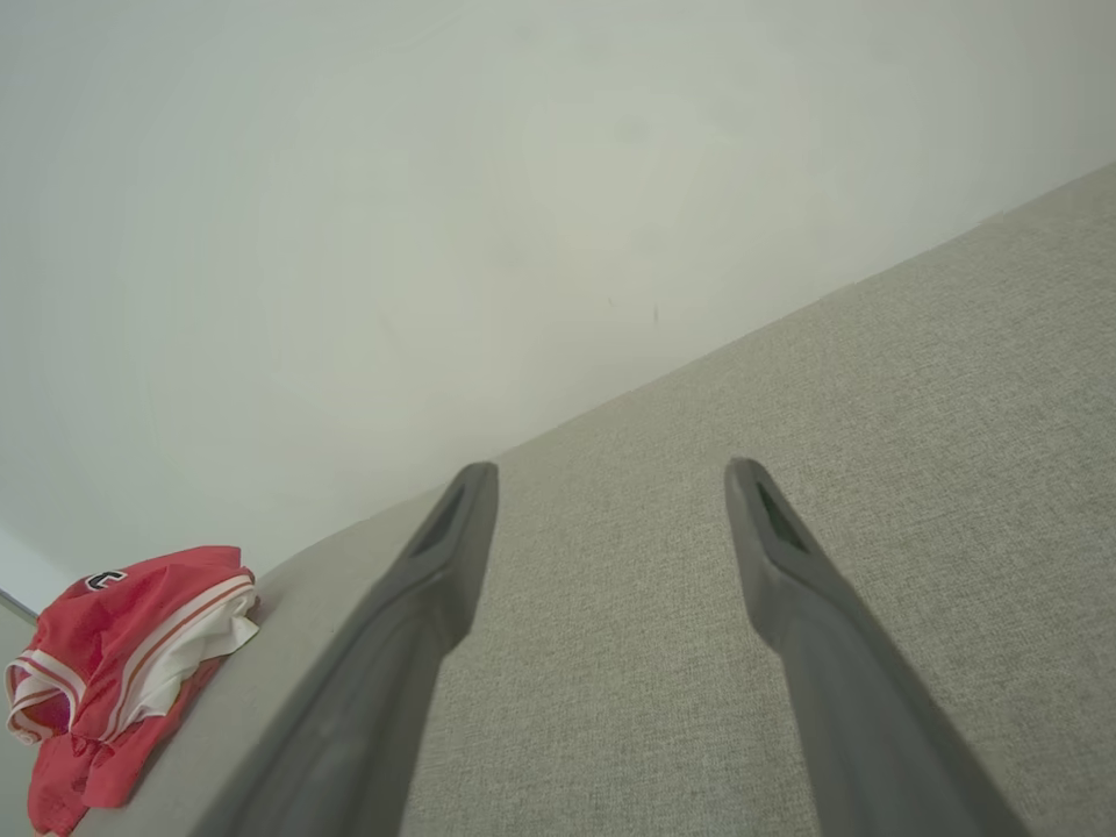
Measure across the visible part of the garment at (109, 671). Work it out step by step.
Real size ≈ 13.5 cm
Edges: (39, 617), (179, 724)
Size in the image = √((179 - 39)² + (724 - 617)²) = 176 px
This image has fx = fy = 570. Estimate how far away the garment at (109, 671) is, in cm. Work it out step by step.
Distance from the camera = focal length × real size / size in the image = 570 × 13.5 / 176 = 43.7 cm
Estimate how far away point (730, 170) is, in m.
0.535
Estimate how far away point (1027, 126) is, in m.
0.488
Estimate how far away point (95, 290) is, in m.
0.666
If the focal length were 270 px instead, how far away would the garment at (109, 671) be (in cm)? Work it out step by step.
Distance from the camera = focal length × real size / size in the image = 270 × 13.5 / 176 = 20.7 cm
